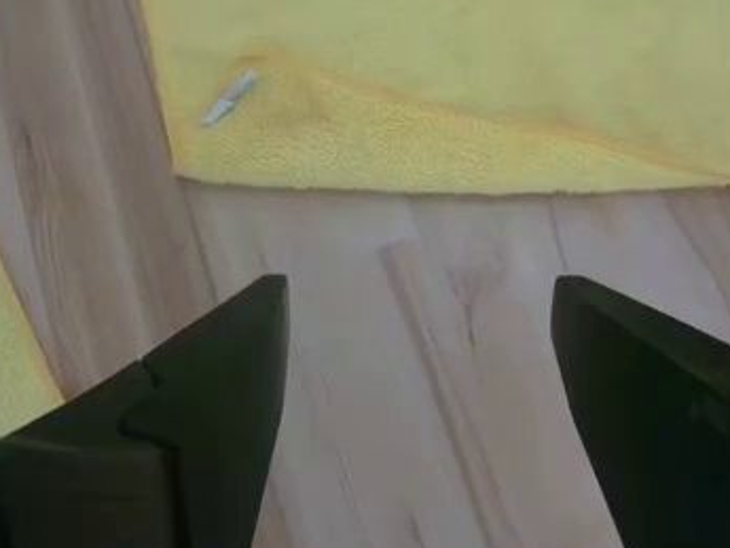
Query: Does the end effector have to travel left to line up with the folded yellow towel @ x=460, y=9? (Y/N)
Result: N.
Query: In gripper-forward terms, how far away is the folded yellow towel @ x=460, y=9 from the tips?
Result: 25.2 centimeters.
